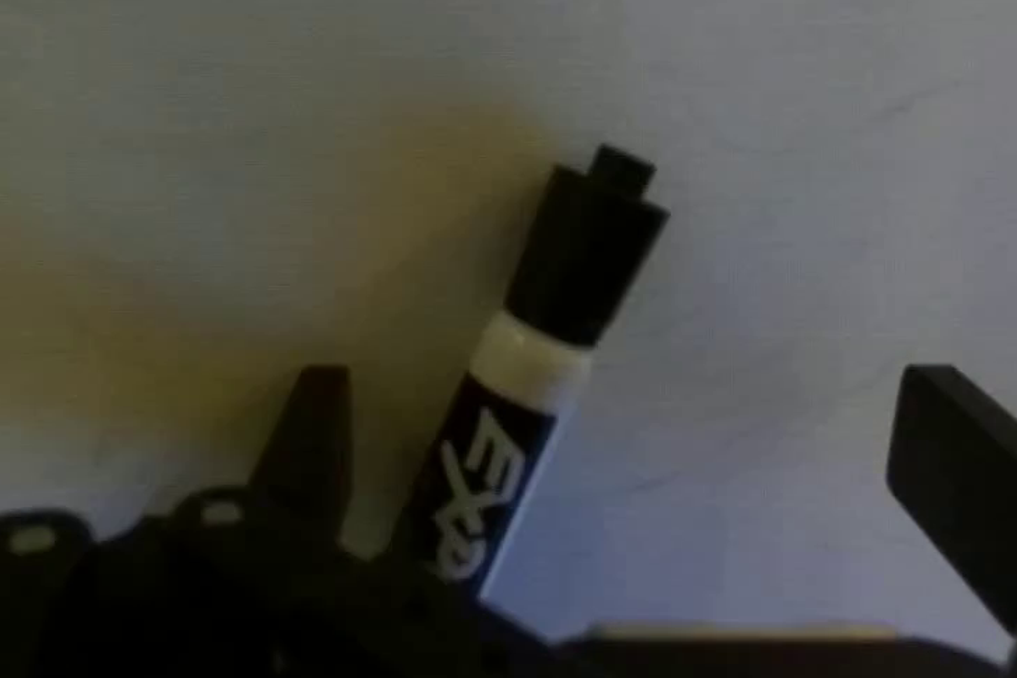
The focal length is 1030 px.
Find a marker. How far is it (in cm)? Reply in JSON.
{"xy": [596, 226], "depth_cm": 14.8}
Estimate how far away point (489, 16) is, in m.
0.148
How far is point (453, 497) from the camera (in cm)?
15.7
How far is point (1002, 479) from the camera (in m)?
0.131
